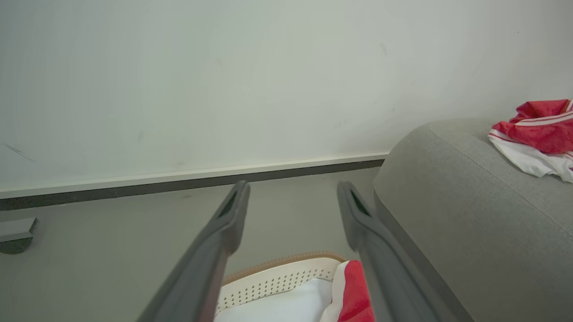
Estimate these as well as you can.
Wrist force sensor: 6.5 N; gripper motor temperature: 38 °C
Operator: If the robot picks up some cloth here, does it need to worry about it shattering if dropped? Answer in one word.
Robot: No
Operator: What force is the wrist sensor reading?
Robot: 6.5 N
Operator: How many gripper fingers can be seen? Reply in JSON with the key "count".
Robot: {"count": 2}
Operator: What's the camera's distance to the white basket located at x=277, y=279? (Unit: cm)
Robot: Estimated at 42 cm.
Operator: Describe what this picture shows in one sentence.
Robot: A robot gripper hangs over a pale basket with red and white cloth in it, next to a grey padded seat with another red and white cloth on it, in front of a plain white wall.
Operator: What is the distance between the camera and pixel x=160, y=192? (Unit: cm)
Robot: Approximately 67 cm.
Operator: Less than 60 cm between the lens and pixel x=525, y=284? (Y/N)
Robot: Y
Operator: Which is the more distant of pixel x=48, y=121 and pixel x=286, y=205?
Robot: I think pixel x=286, y=205.
